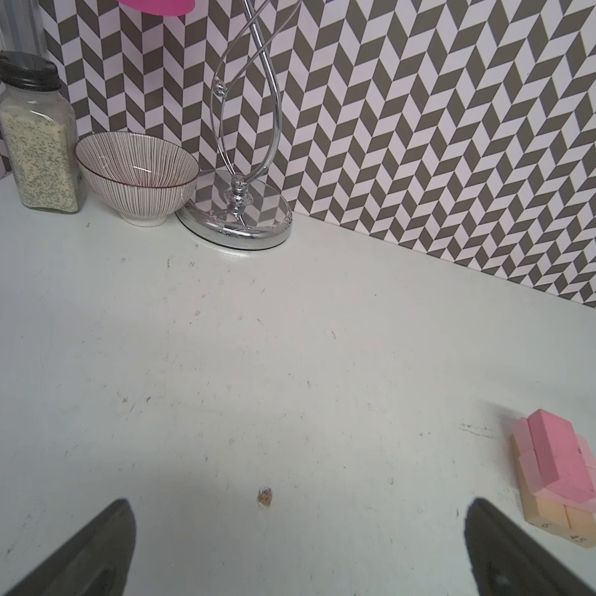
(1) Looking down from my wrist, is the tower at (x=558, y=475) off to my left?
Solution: no
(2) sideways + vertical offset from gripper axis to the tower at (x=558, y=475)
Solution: right: 19.6 centimetres, then down: 11.3 centimetres
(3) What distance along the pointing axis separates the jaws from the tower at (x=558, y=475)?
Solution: 10.7 centimetres
